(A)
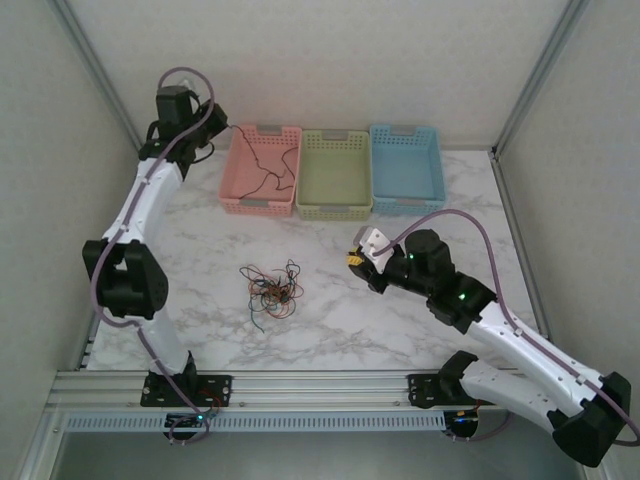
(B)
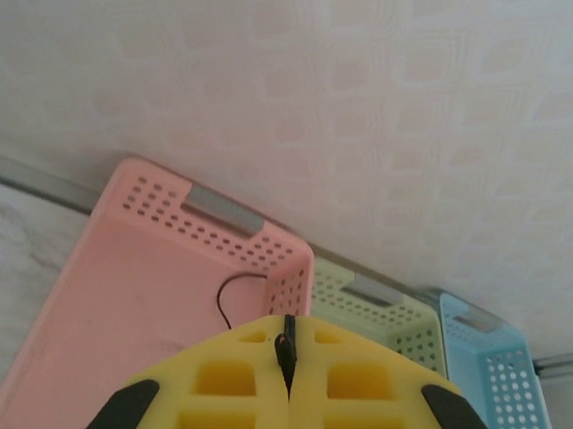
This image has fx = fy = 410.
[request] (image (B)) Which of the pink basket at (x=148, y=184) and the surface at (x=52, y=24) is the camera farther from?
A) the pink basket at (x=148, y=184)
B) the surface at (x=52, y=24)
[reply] A)
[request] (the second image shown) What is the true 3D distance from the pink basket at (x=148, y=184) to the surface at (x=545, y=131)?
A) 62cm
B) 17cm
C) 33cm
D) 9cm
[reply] C)
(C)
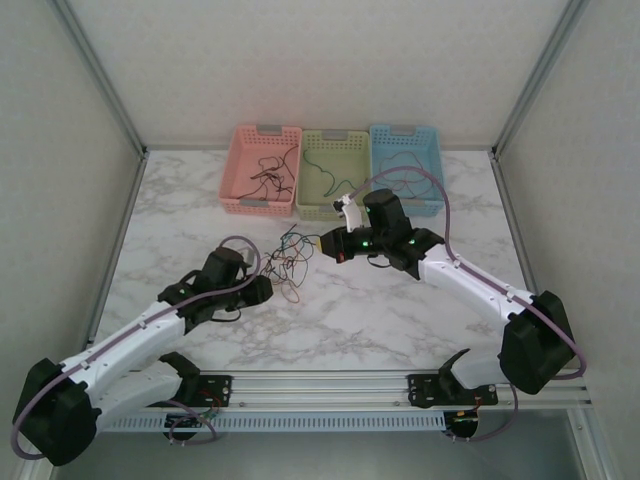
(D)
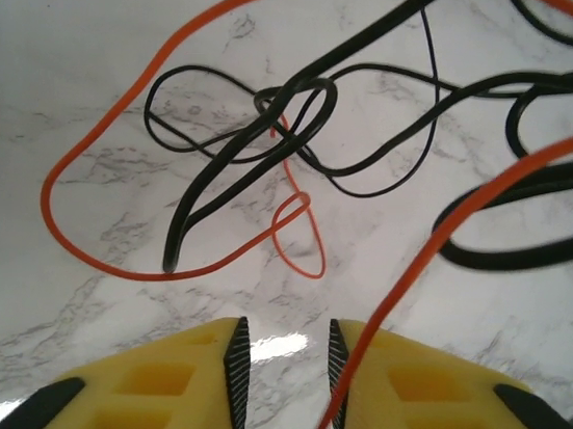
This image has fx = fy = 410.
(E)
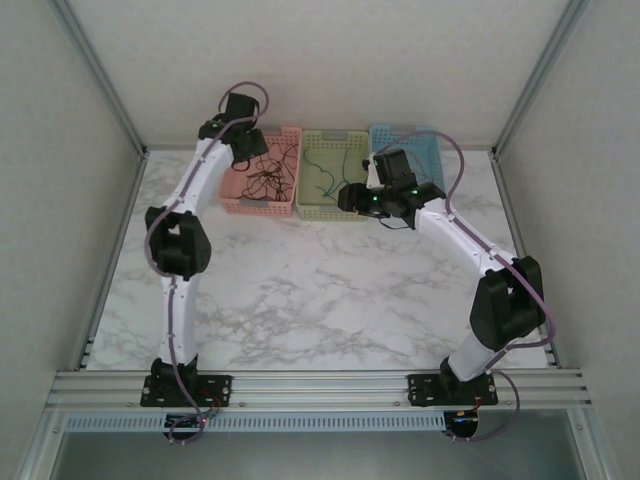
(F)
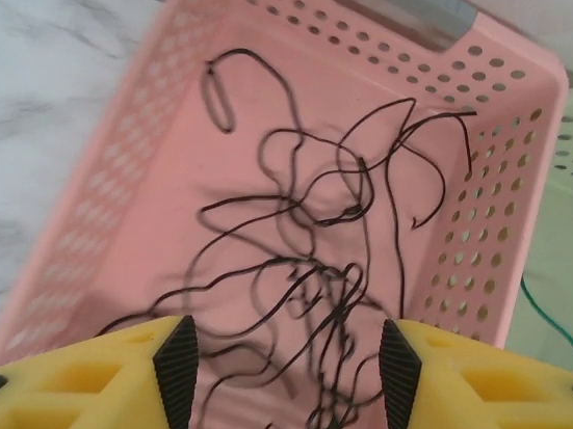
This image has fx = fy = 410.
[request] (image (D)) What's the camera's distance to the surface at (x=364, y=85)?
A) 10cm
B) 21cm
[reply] B)
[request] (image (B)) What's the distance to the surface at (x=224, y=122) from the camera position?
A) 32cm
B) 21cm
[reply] A)
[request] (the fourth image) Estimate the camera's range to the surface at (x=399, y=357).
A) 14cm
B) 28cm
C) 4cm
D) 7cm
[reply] D)
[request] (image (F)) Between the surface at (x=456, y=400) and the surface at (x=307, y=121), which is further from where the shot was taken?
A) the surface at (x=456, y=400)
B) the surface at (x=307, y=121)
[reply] B)
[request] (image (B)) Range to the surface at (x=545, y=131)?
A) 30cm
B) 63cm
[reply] A)
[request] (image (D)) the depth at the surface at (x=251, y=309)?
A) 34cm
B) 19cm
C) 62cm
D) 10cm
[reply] B)
